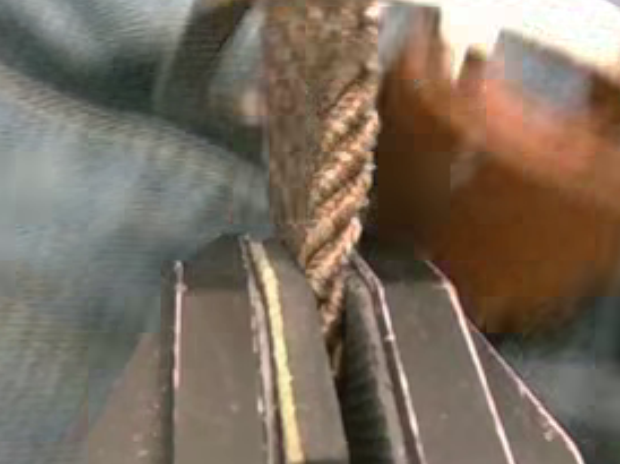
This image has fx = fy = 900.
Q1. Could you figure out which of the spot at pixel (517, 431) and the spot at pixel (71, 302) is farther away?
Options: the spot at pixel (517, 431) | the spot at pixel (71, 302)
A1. the spot at pixel (71, 302)

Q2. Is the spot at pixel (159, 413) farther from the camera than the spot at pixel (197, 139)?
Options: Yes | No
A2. No

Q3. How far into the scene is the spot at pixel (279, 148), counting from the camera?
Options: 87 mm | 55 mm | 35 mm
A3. 87 mm

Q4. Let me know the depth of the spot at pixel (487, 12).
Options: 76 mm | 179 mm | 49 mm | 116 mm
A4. 76 mm

